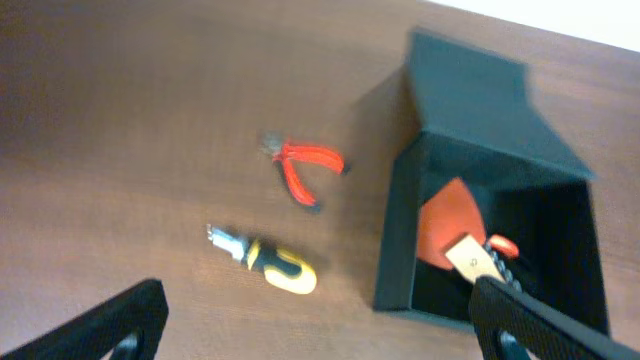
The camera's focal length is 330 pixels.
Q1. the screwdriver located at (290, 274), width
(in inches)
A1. 1.1 in

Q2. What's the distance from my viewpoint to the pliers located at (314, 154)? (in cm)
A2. 38.0 cm

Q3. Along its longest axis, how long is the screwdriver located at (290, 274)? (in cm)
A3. 12.0 cm

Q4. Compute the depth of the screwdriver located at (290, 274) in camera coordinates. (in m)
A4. 0.307 m

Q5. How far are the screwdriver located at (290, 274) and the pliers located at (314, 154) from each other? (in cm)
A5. 14.1 cm

